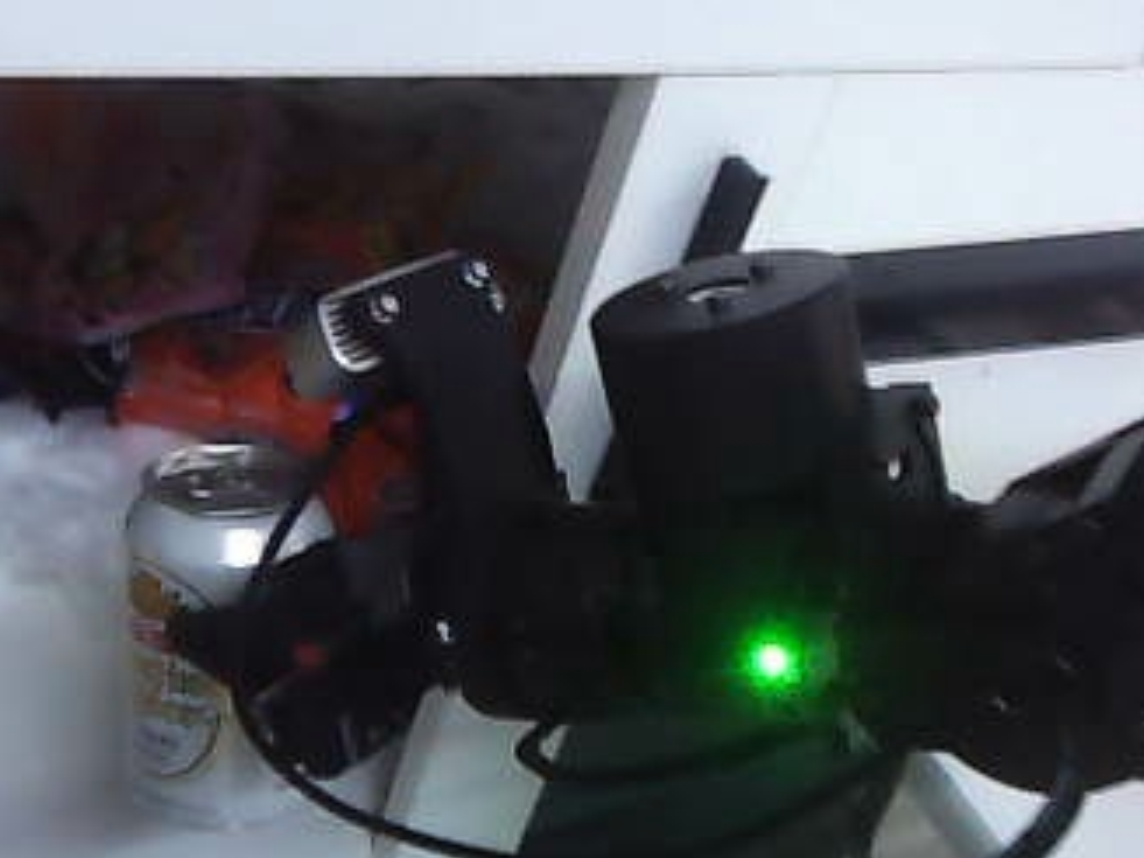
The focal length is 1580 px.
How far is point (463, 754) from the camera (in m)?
0.69
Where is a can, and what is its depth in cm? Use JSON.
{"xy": [211, 499], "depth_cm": 49.8}
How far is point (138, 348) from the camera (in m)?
0.90
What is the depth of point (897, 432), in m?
0.38
